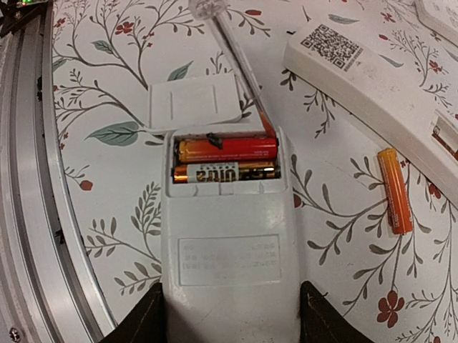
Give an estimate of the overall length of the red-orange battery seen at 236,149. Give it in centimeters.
4.2 centimeters or so.
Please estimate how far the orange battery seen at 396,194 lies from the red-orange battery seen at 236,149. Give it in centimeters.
Close to 8.0 centimeters.
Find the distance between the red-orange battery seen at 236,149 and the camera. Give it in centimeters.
10.1 centimeters from the camera.
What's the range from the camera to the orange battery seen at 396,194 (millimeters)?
Looks like 99 millimeters.
